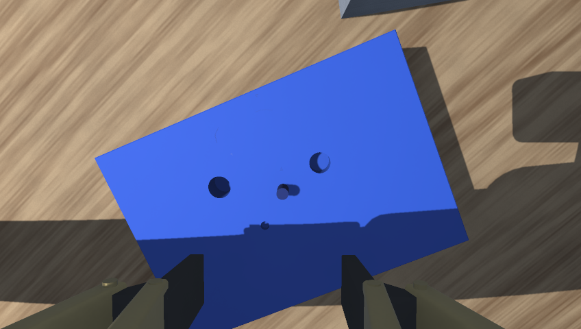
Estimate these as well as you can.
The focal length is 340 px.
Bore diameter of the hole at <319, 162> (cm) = 1
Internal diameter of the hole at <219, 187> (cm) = 1
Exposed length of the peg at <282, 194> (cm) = 1
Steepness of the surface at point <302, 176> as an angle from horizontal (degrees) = 0
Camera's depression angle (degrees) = 81
